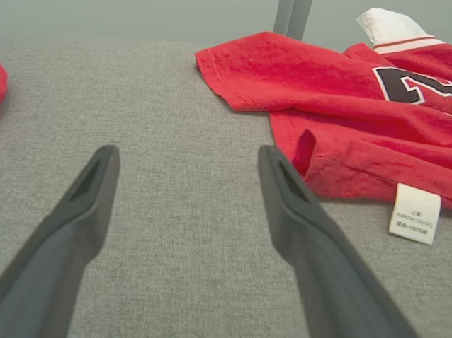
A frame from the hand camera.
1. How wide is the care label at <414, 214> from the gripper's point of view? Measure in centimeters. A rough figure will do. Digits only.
3
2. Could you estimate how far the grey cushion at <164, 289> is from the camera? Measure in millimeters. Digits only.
176
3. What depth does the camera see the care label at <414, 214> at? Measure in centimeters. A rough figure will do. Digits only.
20
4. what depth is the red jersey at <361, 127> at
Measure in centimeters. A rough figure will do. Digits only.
28
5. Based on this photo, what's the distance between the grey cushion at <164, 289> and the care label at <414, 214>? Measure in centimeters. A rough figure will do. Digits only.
16
